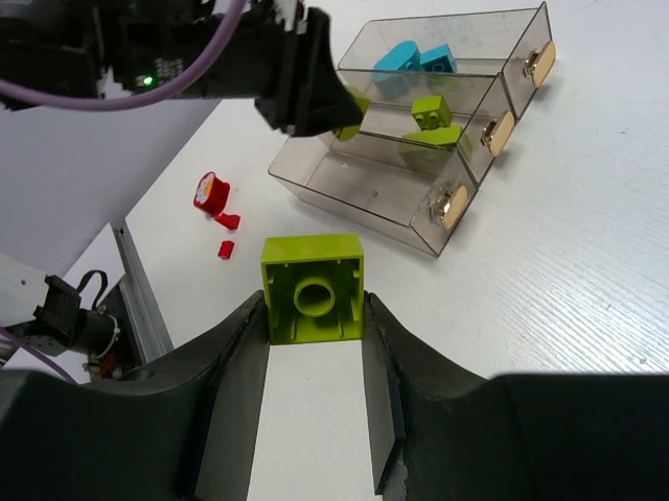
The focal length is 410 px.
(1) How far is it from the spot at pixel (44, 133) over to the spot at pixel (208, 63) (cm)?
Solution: 60.8
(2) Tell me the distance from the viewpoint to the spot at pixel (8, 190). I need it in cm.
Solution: 72.2
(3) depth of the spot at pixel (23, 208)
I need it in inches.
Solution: 29.4
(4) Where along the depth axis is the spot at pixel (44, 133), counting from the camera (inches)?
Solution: 27.8
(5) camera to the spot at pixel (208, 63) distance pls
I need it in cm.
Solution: 27.6
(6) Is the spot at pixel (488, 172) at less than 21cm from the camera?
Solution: No.
